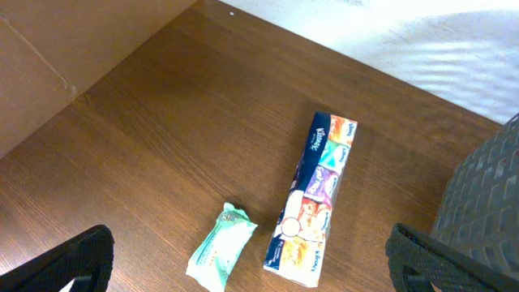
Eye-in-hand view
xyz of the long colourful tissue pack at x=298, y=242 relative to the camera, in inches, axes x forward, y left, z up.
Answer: (14.0, -2.0, -5.1)
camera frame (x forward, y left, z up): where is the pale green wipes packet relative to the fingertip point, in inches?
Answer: (10.9, 2.6, -4.9)
